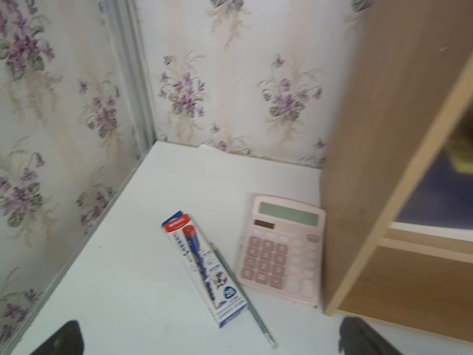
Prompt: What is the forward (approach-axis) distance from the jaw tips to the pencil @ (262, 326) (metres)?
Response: 0.177m

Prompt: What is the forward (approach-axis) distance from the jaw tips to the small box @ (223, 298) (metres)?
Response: 0.205m

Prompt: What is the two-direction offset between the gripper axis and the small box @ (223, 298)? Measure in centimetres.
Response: 1.2cm right / 22.2cm down

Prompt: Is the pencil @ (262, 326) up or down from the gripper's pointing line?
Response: Down

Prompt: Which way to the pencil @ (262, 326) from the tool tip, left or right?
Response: Right

